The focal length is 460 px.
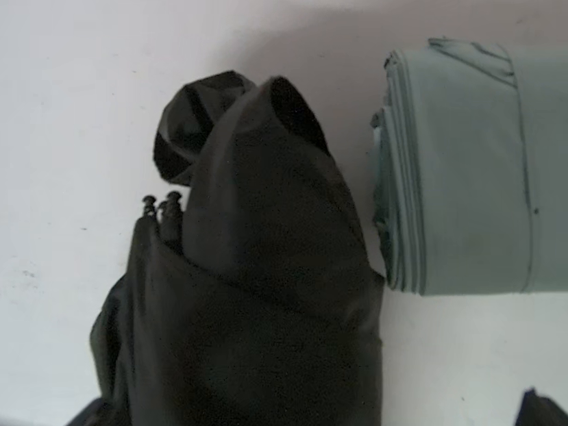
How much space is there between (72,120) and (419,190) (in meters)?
0.127

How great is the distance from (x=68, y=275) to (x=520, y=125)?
0.518 feet

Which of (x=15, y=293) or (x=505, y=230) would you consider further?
(x=15, y=293)

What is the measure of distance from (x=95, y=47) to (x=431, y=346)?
157 millimetres

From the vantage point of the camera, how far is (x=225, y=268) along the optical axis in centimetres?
11.1

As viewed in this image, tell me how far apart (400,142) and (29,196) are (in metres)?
0.134

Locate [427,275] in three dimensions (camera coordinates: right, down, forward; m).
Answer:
(0.041, 0.016, 0.130)

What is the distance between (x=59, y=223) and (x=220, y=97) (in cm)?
8.7

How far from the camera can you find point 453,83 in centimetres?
12.7

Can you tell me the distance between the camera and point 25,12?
17.2 centimetres

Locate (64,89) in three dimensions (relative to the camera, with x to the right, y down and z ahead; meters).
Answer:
(-0.080, -0.043, 0.172)

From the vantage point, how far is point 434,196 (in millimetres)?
126

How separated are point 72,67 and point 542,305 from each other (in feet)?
0.613

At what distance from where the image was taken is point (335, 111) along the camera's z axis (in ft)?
0.534

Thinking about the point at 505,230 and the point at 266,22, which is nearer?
the point at 505,230

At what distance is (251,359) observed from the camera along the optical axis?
111mm

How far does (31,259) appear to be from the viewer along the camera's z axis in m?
0.175

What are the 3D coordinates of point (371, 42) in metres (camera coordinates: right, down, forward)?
(0.032, -0.058, 0.160)

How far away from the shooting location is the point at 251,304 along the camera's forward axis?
4.31 inches

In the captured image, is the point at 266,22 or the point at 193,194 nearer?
the point at 193,194

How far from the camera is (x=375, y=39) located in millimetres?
160
